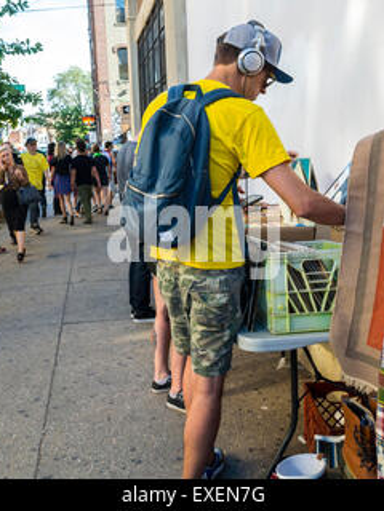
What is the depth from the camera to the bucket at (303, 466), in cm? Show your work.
Edges: (274, 468), (327, 468)
Actual size across the view ≈ 25.3 cm
Size in the image = 327 − 274 = 53 px
Focal length ≈ 520 px
Depth = focal length × actual size ÷ size in the image = 520 × 25.3 ÷ 53 = 248.2 cm
